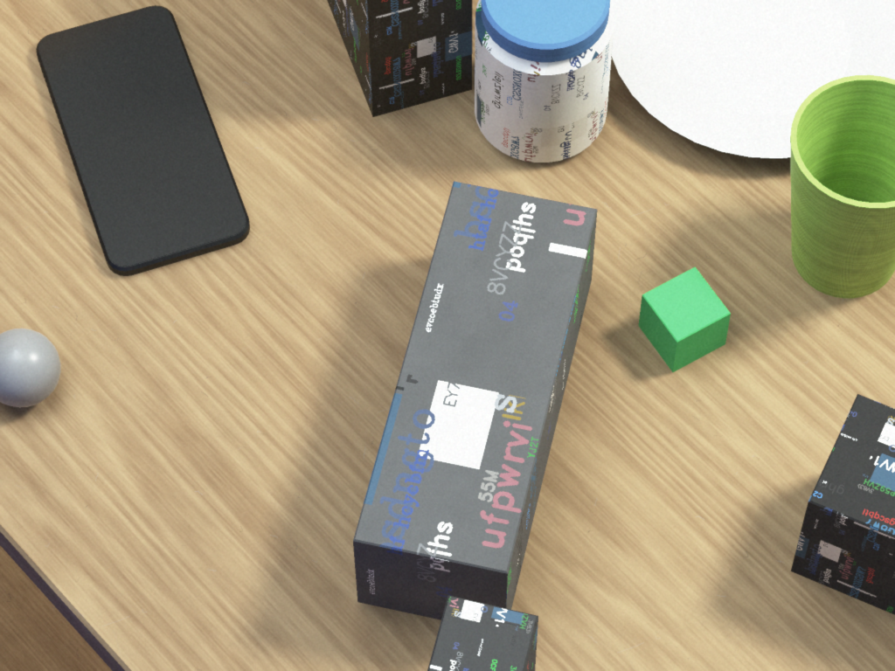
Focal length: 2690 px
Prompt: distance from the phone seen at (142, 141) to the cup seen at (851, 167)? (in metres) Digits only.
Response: 0.38

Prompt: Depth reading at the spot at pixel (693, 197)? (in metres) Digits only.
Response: 1.43

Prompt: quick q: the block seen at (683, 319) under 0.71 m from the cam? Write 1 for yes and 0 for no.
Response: 0

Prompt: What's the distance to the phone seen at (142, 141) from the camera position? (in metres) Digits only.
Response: 1.44

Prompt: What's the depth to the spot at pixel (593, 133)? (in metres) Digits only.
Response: 1.43

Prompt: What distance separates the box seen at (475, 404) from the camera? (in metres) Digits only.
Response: 1.29

